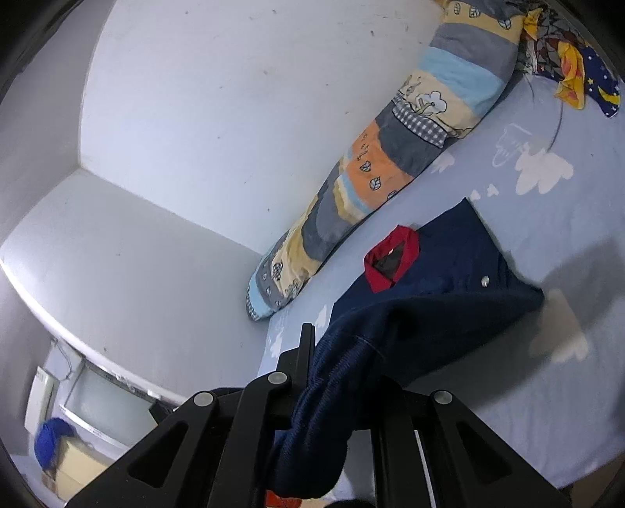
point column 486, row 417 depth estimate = 20 cm.
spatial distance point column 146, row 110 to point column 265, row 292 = 124 cm.
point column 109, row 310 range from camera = 88 cm.
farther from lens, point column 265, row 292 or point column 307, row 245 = Point column 265, row 292.
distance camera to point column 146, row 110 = 87 cm.
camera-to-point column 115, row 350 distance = 80 cm.
